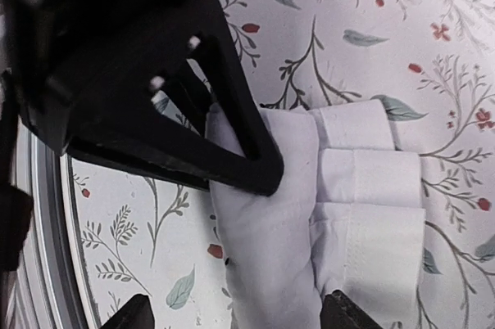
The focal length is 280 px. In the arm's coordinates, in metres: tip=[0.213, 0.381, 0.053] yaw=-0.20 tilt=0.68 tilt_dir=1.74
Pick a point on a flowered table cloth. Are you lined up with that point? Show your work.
Flowered table cloth: at (324, 38)
Spot straight below the gripper: (245, 299)
Offset right in the picture ≈ 0.044 m
Offset up in the picture ≈ 0.131 m
Picture right, in the arm's axes = (cos(yaw), sin(yaw)) = (cos(-0.20), sin(-0.20)) = (0.980, -0.199)
Picture up, in the arm's axes = (-sin(yaw), cos(yaw)) = (0.199, 0.980)
Move = offset right * picture right + offset up * picture up = 0.044 * (0.980, -0.199) + 0.131 * (0.199, 0.980) = (0.069, 0.120) m
Goal = tip + move = (0.213, 0.381) + (0.069, 0.120) = (0.282, 0.501) m
Distance to move = sqrt(0.069^2 + 0.120^2) = 0.138 m
Lined up (within 0.02 m)? 0.138 >= 0.02, so no
